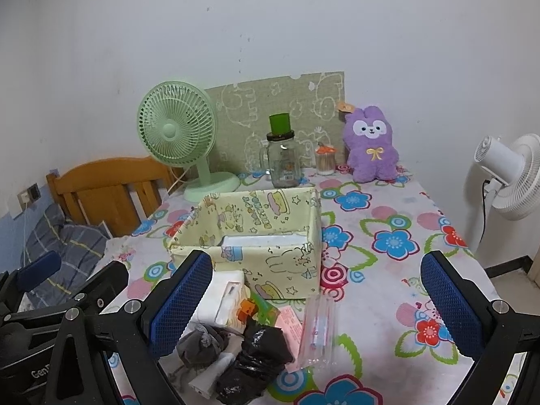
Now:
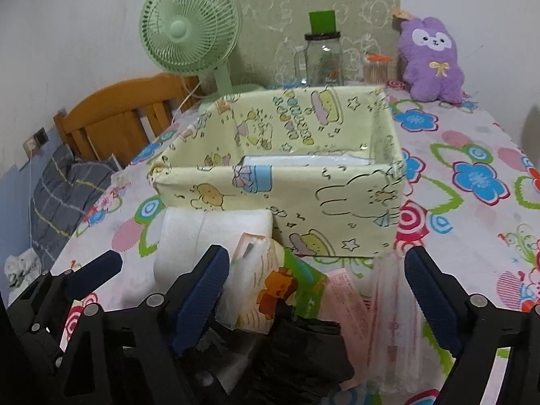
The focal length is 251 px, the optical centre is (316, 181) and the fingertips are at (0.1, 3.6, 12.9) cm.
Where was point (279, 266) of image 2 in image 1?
[247, 297]
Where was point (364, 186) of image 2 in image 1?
[290, 256]
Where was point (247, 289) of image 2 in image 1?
[231, 308]
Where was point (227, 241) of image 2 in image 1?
[219, 286]
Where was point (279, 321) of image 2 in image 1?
[248, 326]
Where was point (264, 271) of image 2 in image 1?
[239, 299]
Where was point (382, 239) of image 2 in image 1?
[309, 286]
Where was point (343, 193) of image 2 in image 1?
[280, 260]
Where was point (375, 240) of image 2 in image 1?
[305, 287]
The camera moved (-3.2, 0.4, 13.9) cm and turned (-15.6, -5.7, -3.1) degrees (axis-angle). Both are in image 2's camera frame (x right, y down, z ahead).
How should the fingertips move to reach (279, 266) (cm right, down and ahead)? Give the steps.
In image 1: (247, 297)
Lens distortion: too large to triangulate
Estimated depth ~ 13.0 cm
Right of the camera ~ -2.0 cm
Down from the camera ~ 4.7 cm
From the fingertips = (right, down, depth) - fingertips = (-2.0, 4.7, 13.0) - (0.1, 3.6, 12.9) = (-2.1, 1.1, 0.1) cm
If I closed now, would that point be between the fingertips? maybe
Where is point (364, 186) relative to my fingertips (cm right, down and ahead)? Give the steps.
In image 1: (290, 256)
Lens distortion: small
Without the rotation = (290, 256) rotated by (15.6, 5.7, 3.1) degrees = (314, 185)
Shift in x = 314 - 364 = -50 px
Pixels from centre = 314 - 316 = -2 px
Depth = (focal length * move right - pixels from centre * move ahead) / shift = (251 * (-3.2) - (-2) * 13.9) / (-50) = (-803.2 - (-27.8)) / (-50) = -775.4 / (-50) = 15.5 cm
Right of the camera = (x - centre x) * depth / focal length = (364 - 316) * 15.5 / 251 = 3.0 cm
Down from the camera = (y - centre y) * depth / focal length = (186 - 181) * 15.5 / 251 = 0.3 cm
From the fingertips = (right, down, depth) - fingertips = (3.0, 0.3, 15.5) - (0.1, 3.6, 12.9) = (2.9, -3.3, 2.6) cm
If I closed now, would that point be between the fingertips? no
